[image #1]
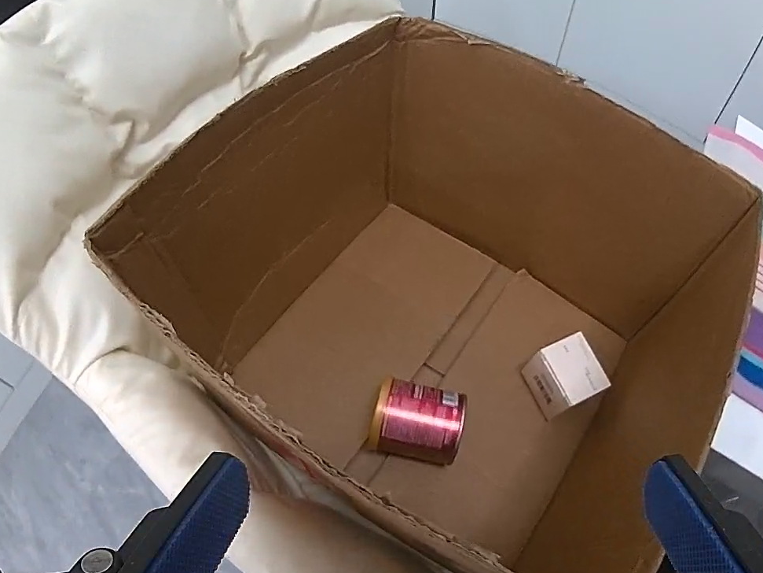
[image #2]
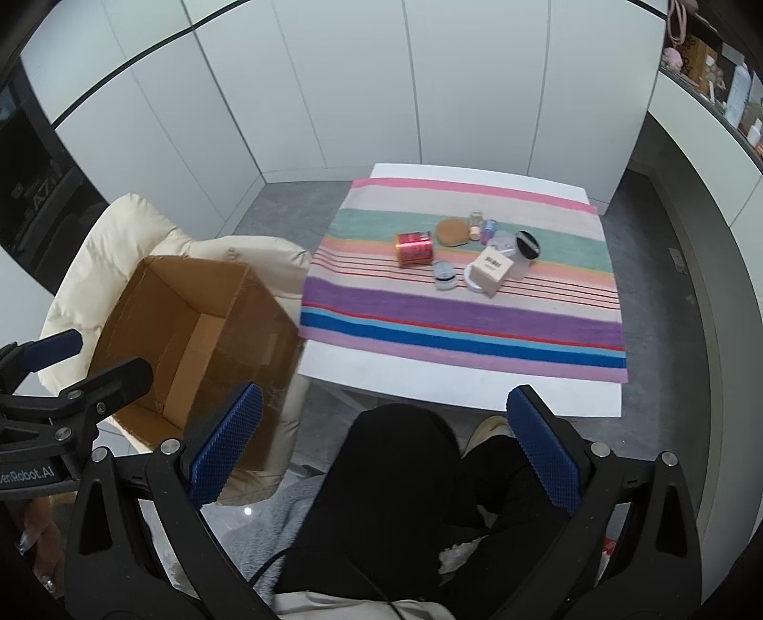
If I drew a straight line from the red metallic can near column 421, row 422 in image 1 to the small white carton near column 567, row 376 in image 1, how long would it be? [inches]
4.6
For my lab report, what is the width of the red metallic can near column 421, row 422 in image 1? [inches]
2.5
